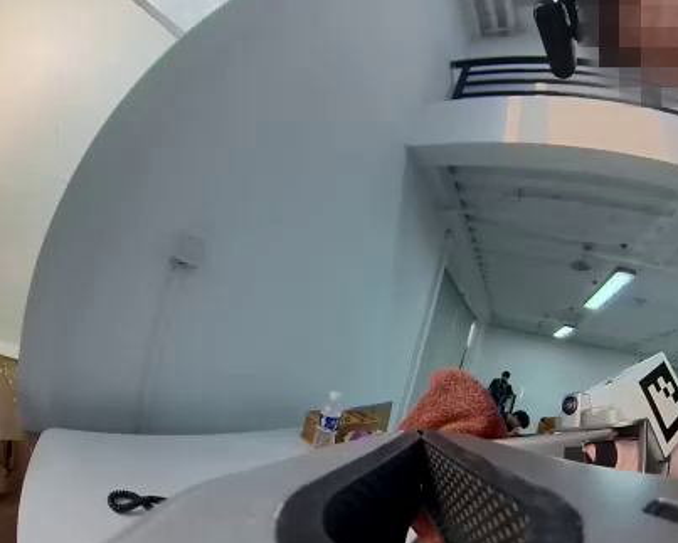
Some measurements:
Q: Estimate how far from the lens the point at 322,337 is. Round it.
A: Looks like 117cm.
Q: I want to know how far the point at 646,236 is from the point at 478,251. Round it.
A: Just about 185cm.
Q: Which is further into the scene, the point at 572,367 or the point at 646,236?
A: The point at 572,367 is the farther one.
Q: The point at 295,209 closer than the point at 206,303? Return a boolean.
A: false
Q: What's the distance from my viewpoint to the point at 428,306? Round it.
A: About 213cm from the camera.
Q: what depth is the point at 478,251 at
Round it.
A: 279cm, roughly.
